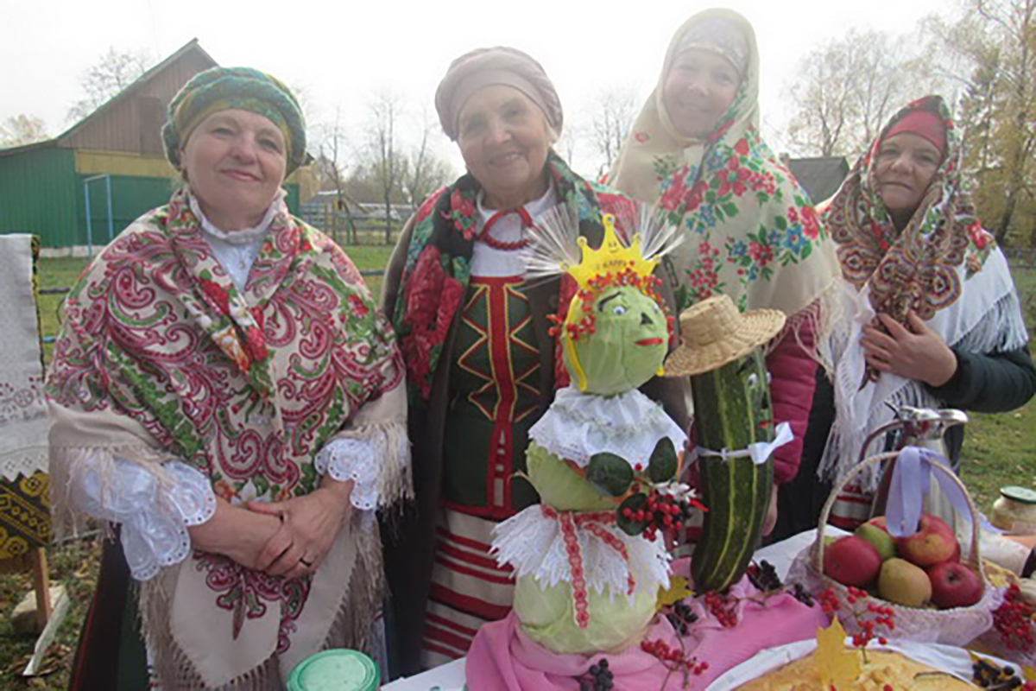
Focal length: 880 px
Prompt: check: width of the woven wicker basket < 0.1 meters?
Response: No.

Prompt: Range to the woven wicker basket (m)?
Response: About 1.25 meters from the camera.

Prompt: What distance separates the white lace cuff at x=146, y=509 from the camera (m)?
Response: Approximately 1.29 meters.

